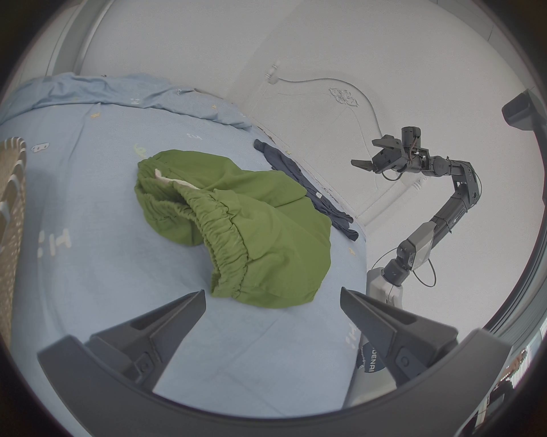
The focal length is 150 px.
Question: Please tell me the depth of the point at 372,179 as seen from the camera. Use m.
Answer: 0.759 m

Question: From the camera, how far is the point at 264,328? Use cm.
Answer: 15.5 cm

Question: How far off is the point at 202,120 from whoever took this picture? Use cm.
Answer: 53.4 cm

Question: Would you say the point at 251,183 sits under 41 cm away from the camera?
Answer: Yep

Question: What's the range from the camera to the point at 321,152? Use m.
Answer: 0.897 m

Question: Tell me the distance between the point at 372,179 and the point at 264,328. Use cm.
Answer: 92.6 cm

